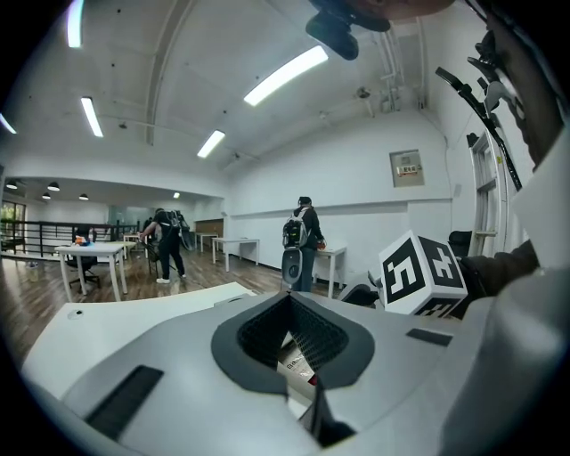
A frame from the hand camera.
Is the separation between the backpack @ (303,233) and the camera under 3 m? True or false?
true
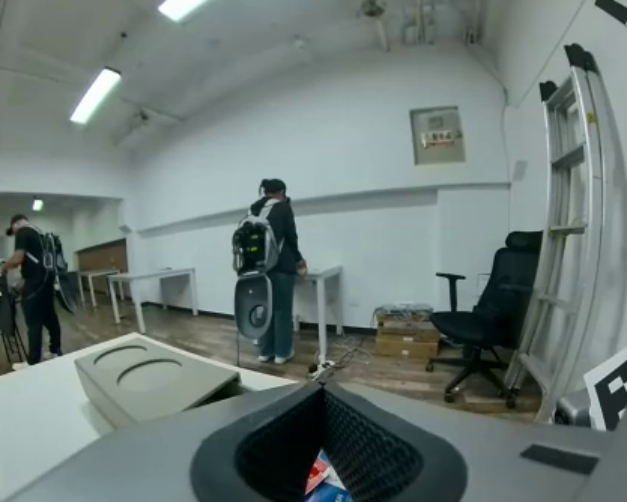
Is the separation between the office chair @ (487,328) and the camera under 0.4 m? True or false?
false
